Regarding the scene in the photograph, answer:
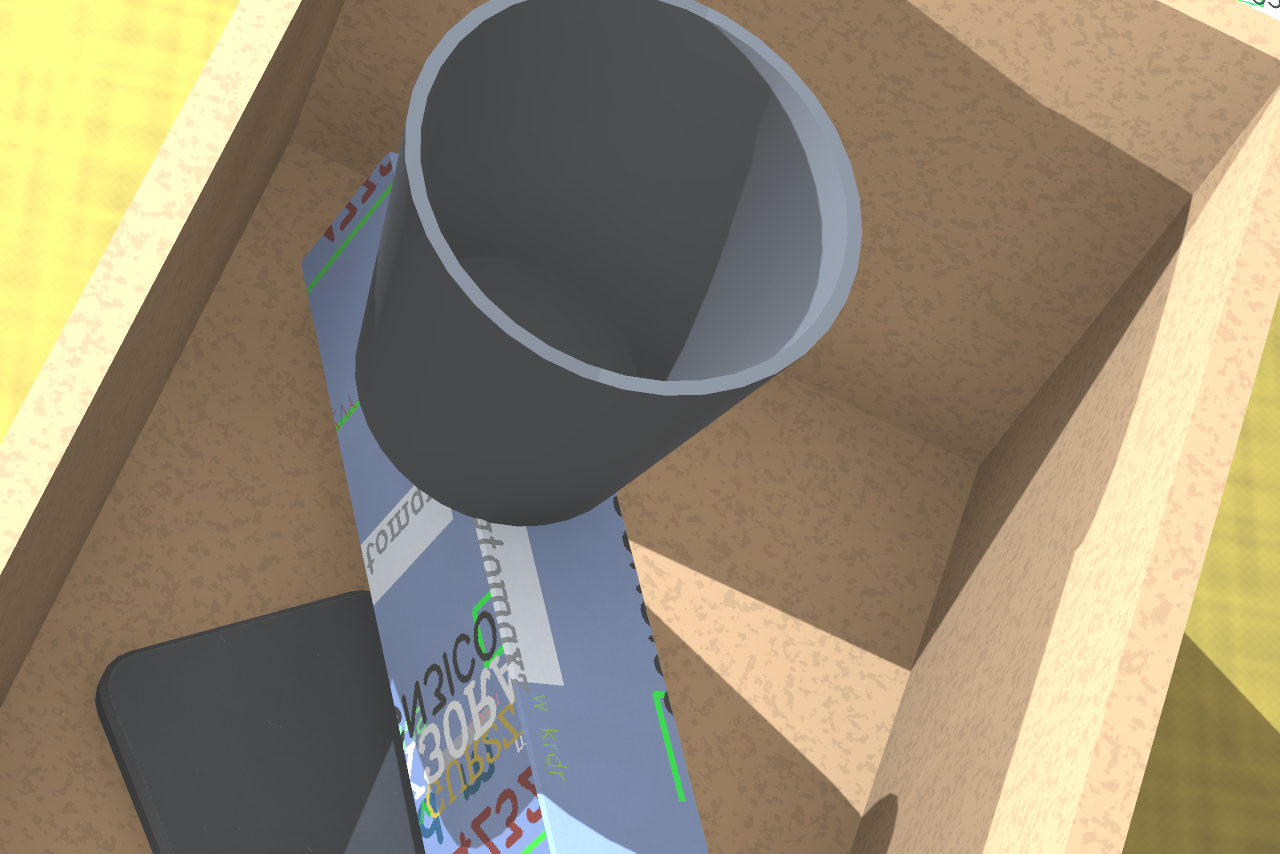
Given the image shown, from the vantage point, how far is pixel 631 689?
2.371 feet

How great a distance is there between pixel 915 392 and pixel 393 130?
136 mm

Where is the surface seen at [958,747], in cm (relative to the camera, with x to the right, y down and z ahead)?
(6.5, 6.5, 72.3)

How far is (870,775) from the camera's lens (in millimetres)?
795

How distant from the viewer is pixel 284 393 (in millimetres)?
798

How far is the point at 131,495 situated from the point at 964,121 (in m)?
0.20

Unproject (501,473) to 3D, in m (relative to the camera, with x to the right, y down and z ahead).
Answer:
(-0.027, 0.009, 0.701)

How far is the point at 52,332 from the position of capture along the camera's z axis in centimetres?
79.1

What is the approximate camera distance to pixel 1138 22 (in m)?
0.71

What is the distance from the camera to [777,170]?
2.316 ft

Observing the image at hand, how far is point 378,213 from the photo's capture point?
2.547 ft

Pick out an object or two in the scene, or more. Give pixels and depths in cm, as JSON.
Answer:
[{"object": "cup", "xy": [597, 244], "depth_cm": 74.7}]

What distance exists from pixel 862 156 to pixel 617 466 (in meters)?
0.11

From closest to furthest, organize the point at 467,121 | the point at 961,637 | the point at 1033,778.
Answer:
the point at 1033,778
the point at 467,121
the point at 961,637

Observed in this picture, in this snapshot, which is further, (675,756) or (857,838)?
(857,838)

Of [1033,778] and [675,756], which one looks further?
[675,756]

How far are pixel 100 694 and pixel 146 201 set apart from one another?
16.3cm

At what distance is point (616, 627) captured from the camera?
73.0 centimetres
